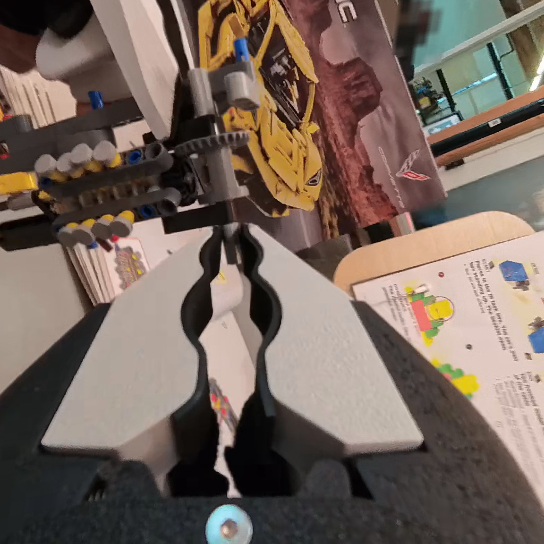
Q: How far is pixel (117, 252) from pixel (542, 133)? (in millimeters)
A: 3912
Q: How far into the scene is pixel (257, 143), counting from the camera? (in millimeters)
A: 460
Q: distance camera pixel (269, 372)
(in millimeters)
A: 77
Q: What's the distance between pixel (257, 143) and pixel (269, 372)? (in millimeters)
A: 422
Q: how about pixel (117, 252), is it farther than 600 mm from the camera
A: No
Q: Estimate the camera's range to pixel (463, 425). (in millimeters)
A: 70
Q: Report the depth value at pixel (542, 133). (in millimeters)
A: 3300
